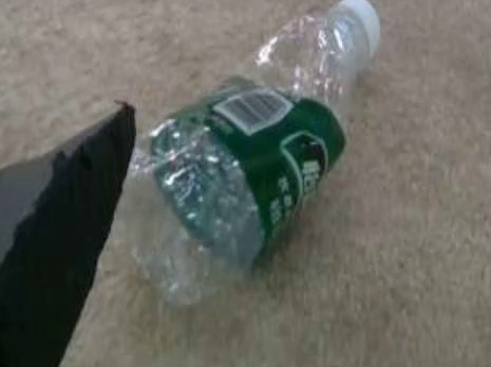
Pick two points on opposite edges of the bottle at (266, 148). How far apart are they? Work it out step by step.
Actual span ≈ 13.3 cm
Endpoints: (133, 253), (355, 78)
Apparent span = √((355 - 133)² + (253 - 78)²) = 283 px
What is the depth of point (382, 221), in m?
0.258
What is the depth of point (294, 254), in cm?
24.3
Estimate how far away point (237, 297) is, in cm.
22.7
